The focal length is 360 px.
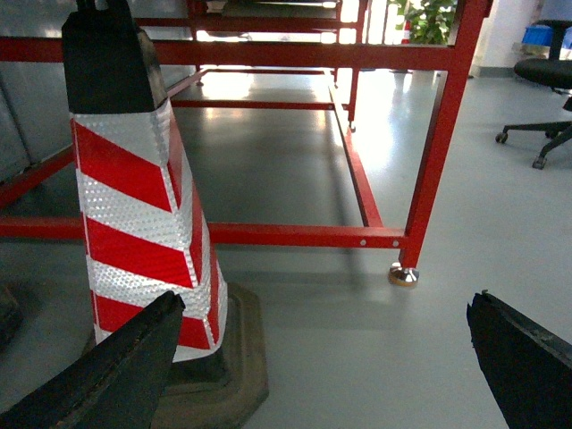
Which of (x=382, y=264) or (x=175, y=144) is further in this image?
(x=382, y=264)

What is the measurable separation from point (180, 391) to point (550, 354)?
67.2 centimetres

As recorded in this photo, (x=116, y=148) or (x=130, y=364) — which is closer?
(x=130, y=364)

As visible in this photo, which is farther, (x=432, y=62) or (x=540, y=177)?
(x=540, y=177)

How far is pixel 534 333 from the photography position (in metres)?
0.083

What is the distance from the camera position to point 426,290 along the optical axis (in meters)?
0.928

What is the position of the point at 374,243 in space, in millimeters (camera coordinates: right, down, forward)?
(206, 54, 896)

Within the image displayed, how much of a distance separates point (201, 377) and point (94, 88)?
497 mm

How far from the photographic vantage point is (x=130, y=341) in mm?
76

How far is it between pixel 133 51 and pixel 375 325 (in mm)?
707

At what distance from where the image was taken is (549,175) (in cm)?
161.4

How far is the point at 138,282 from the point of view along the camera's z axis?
0.542m

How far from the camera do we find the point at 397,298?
2.952ft

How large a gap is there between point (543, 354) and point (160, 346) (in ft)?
0.282

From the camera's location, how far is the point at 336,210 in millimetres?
1283

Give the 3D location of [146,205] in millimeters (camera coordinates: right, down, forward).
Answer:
(-203, -24, 495)

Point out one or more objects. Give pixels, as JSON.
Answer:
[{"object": "office chair", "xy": [545, 80]}]

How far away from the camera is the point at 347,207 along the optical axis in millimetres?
1297
